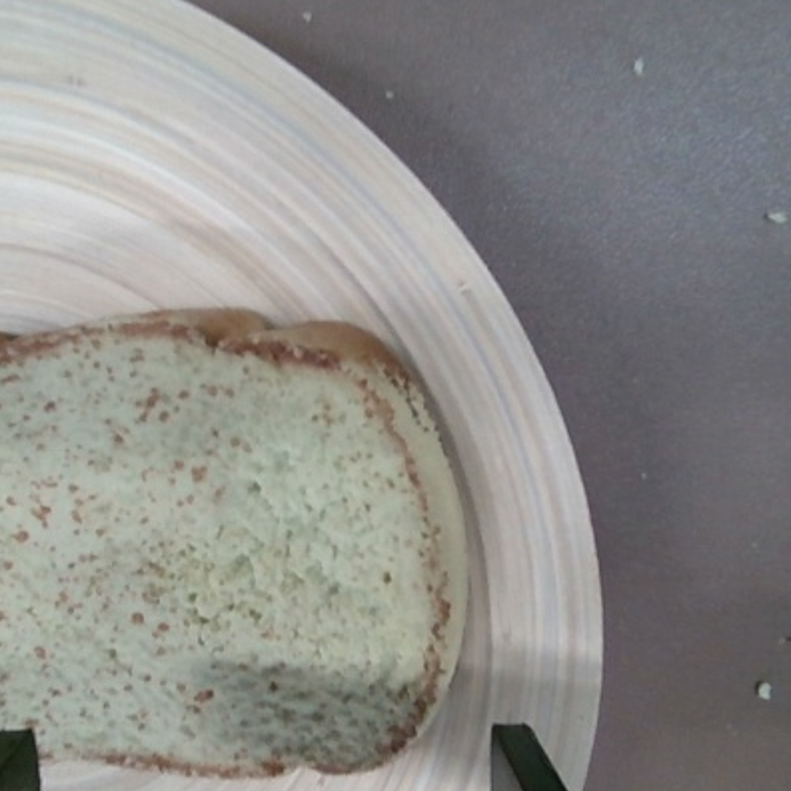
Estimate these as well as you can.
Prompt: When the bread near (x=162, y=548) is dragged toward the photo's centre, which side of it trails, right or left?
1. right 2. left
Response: 2.

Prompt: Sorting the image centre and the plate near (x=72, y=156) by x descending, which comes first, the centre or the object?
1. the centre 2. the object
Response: 1.

